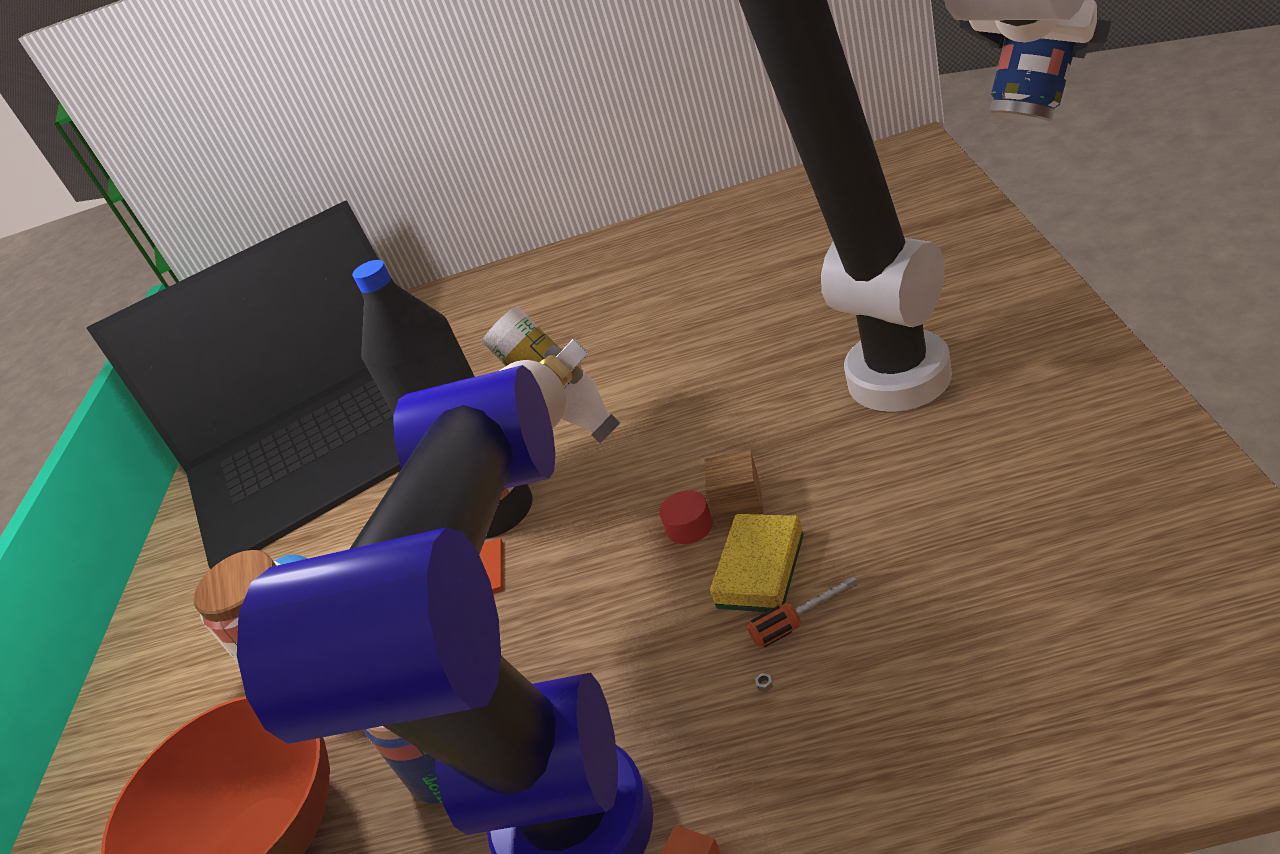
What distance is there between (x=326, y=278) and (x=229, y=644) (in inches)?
22.29

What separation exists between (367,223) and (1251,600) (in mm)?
1231

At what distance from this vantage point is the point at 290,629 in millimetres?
487

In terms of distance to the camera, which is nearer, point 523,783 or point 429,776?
point 523,783

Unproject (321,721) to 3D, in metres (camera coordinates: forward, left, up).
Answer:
(0.495, 0.157, -0.145)

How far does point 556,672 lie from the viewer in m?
0.893

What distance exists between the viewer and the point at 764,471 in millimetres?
1016

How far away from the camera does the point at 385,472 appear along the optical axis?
3.912 ft

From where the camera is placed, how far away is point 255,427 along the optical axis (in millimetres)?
1342

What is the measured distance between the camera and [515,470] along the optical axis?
30.69 inches

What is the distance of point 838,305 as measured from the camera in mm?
996

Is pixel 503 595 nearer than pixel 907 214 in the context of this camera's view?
Yes

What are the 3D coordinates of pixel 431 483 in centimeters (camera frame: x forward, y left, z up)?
(62.9, 13.1, -3.5)

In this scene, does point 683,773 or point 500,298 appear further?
point 500,298

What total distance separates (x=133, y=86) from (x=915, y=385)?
3.635 feet

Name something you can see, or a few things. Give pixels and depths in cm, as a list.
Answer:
- sponge (757, 562): 88.9 cm
- block (733, 486): 94.6 cm

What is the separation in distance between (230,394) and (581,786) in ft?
2.880

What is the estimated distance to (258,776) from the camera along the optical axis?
2.899 feet
